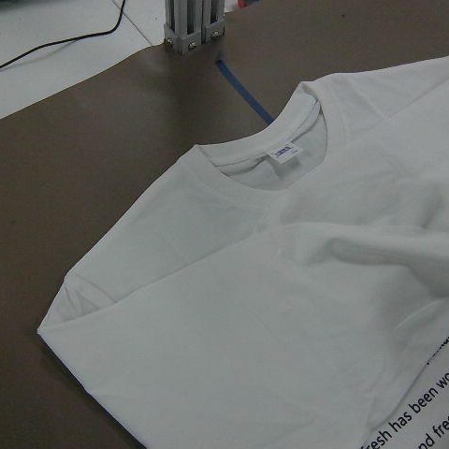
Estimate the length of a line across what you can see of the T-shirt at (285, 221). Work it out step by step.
Real span ≈ 28.6 cm
Opposite edges: (207, 145), (428, 358)
Span in the image = sqrt((428 - 207)^2 + (358 - 145)^2) = 307 px
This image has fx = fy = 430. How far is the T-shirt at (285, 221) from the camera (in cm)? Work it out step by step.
Distance from the camera = focal length * real span / span in the image = 430 * 28.6 / 307 = 40.1 cm
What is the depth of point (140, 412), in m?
0.34
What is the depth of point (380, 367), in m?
0.36
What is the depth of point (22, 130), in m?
0.45
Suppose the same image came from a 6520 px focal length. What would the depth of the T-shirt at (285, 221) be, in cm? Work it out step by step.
Distance from the camera = focal length * real span / span in the image = 6520 * 28.6 / 307 = 607.4 cm
